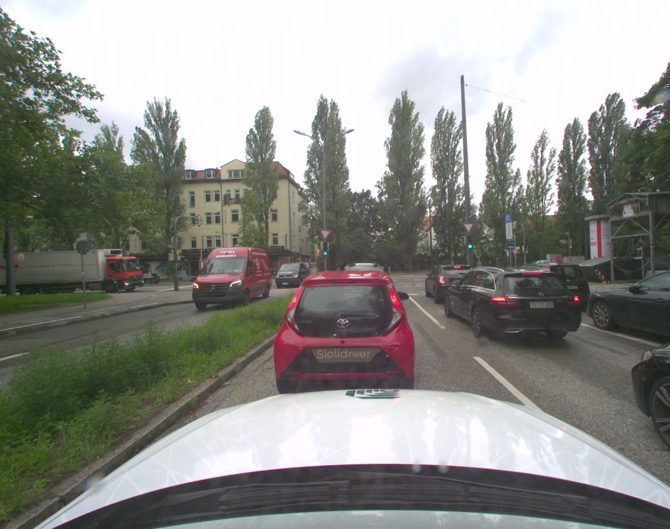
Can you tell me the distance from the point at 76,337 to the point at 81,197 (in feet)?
28.0

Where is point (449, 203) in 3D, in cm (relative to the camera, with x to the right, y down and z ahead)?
(1971, -1014, 5390)

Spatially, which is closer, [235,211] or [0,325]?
[0,325]

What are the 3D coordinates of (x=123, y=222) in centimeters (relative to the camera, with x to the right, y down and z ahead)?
(-982, -196, 1661)

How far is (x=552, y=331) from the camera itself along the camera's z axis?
18.7ft

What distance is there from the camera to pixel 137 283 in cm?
3022

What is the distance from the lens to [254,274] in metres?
15.1

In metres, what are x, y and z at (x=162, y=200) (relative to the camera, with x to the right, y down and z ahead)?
(-25.76, -9.53, 52.77)

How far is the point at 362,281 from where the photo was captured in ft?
12.9

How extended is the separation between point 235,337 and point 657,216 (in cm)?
1831

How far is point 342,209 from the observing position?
2046 inches

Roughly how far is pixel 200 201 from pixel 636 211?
63.3m

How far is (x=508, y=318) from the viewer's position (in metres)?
5.59

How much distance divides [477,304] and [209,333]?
16.7 feet

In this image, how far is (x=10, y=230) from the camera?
61.8 feet

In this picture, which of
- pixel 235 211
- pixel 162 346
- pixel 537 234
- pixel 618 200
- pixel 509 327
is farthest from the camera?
pixel 235 211

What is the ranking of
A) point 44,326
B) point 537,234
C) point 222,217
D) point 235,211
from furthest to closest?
point 235,211 > point 222,217 > point 537,234 > point 44,326

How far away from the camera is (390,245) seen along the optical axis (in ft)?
190

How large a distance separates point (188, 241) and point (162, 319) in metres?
56.8

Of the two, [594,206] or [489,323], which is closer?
[489,323]

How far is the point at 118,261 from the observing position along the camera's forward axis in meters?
29.3

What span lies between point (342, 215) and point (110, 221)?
128 feet
